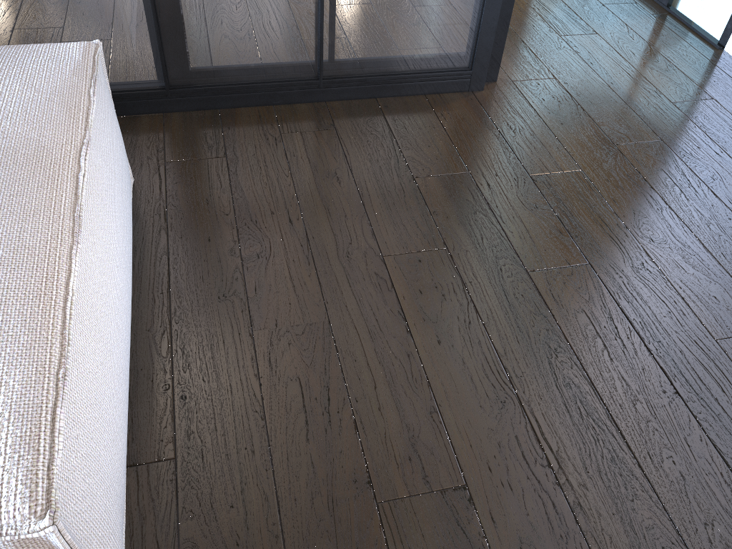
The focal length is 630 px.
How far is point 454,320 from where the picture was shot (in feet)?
4.16

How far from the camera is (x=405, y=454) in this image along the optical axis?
1054 mm

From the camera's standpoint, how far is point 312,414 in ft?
3.60

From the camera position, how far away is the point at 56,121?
1.04 metres

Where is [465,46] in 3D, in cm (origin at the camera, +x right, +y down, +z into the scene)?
(29, -67, 182)

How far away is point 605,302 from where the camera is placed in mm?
1328

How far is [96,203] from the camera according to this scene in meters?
0.99

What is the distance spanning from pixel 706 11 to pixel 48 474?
8.45ft

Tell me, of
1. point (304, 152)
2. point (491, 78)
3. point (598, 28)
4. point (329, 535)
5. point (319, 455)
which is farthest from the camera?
point (598, 28)

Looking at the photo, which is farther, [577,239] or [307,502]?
[577,239]

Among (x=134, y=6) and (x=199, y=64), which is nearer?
(x=134, y=6)

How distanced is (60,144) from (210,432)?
1.72ft

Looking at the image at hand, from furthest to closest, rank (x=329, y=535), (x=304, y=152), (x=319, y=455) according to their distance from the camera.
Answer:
(x=304, y=152), (x=319, y=455), (x=329, y=535)

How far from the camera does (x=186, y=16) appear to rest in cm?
158

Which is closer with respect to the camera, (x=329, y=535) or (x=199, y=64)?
(x=329, y=535)

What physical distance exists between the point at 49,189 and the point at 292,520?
61 cm

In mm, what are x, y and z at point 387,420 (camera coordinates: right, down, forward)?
(38, 246, 1097)

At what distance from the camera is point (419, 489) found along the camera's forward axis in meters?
1.01

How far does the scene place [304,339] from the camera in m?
1.21

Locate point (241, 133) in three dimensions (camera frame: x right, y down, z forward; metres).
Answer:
(-0.33, -0.39, 1.69)

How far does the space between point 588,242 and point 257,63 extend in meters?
0.98

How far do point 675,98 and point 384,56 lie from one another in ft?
3.05

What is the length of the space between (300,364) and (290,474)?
22cm
